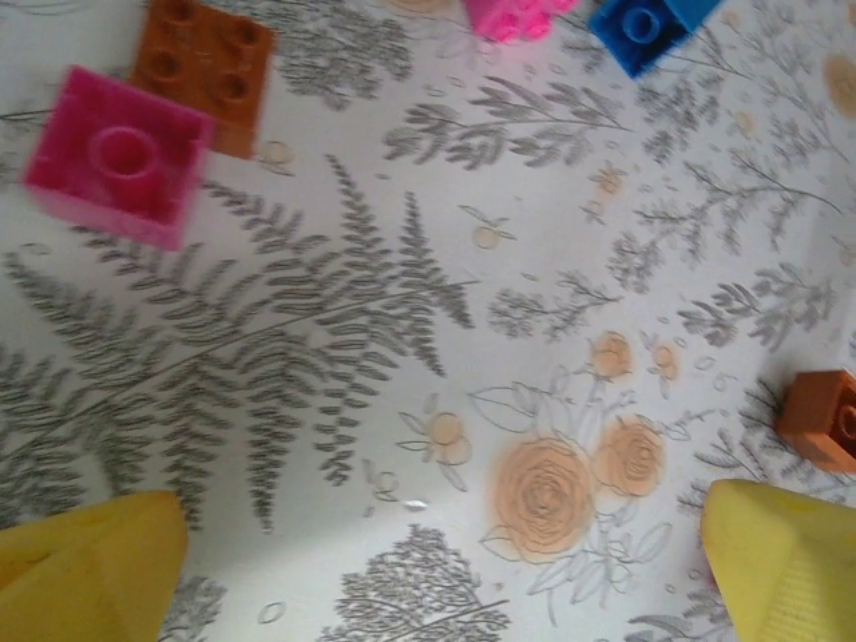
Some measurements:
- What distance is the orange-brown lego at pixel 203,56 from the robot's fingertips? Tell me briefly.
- The separation between the fingertips and the orange-brown lego at pixel 203,56 measures 12.6 cm.
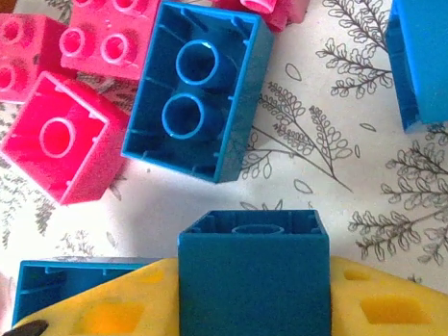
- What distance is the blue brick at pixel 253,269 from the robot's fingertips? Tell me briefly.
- The separation between the fingertips and the blue brick at pixel 253,269 measures 2.0 cm.
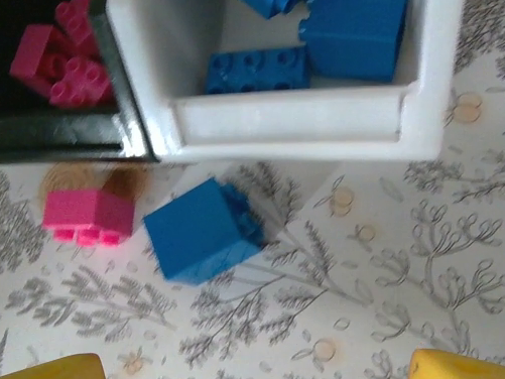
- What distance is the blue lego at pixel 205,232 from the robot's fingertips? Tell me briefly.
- The separation between the fingertips and the blue lego at pixel 205,232 measures 8.2 cm.
